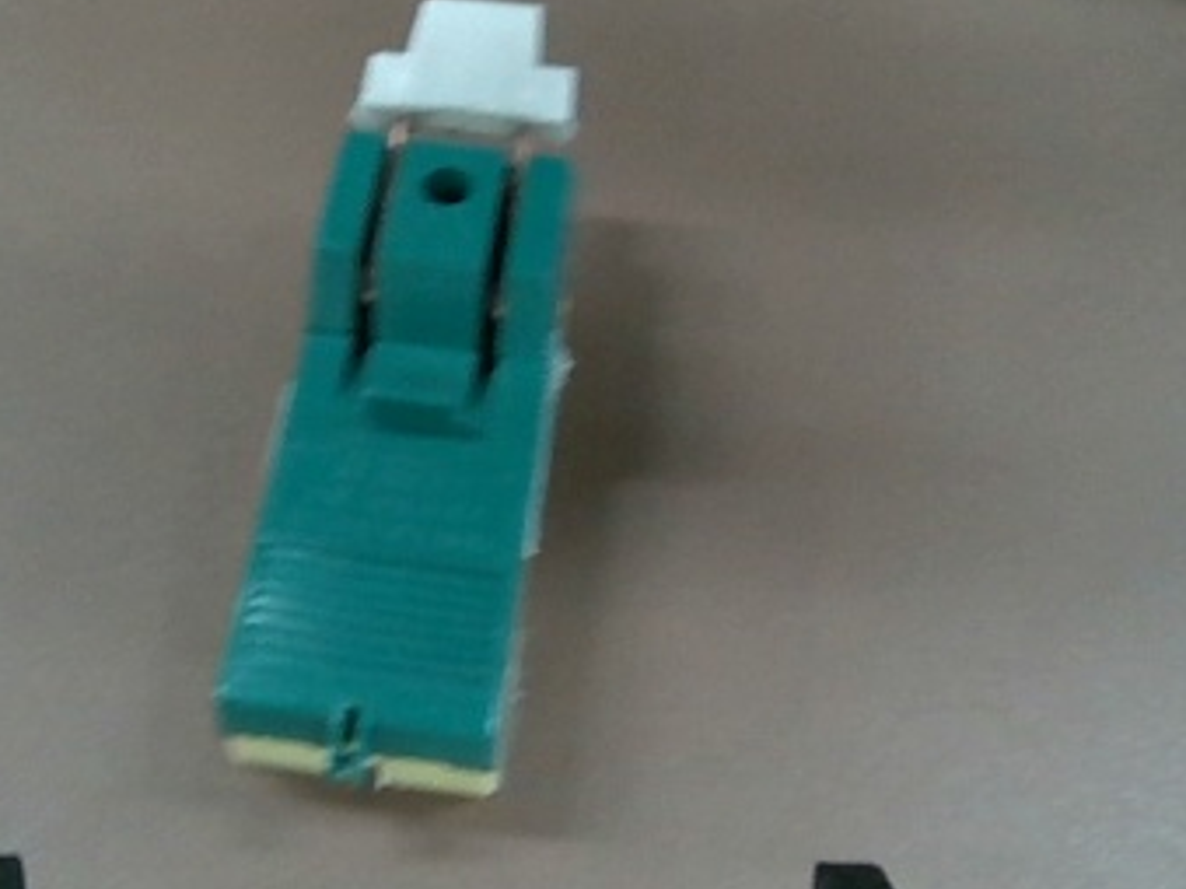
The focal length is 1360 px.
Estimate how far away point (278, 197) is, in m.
0.290
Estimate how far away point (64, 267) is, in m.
0.278
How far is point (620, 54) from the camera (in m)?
0.317
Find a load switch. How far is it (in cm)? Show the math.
Location: (414, 453)
Opposite edges: (294, 371), (553, 413)
Span in pixels = √((553 - 294)² + (413 - 371)²) = 262 px
Physical span ≈ 4.4 cm
Distance from the camera = focal length · physical span / span in pixels = 1360 · 4.4 / 262 = 22.8 cm
